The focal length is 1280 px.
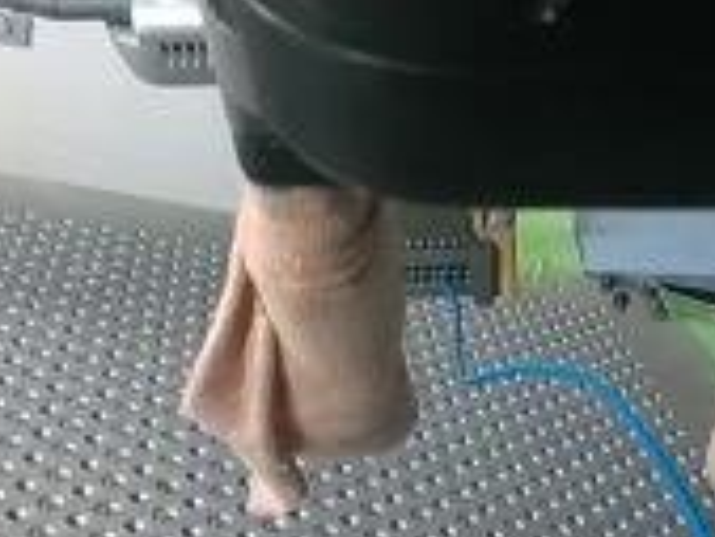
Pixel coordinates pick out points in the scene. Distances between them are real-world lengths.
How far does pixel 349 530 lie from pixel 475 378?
0.161 m

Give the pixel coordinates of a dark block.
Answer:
(450, 247)

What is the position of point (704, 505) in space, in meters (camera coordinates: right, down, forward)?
(0.159, 0.109, 0.574)

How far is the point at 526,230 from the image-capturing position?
2.846 ft

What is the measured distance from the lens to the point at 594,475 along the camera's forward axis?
578mm

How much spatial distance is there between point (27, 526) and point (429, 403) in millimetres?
215

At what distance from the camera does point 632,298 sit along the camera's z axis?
82.3 centimetres

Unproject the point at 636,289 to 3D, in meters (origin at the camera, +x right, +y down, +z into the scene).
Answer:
(0.184, 0.014, 0.836)

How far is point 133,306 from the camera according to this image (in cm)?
65.6

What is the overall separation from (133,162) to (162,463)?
0.706 meters

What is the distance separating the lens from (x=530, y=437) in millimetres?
603

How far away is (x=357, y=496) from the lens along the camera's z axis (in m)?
0.521

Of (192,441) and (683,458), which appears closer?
(192,441)

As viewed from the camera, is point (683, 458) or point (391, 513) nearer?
point (391, 513)

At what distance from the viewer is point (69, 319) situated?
0.627 m

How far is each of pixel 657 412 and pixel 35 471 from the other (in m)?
0.319

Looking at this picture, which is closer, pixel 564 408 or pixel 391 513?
pixel 391 513

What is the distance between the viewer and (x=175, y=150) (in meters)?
1.191
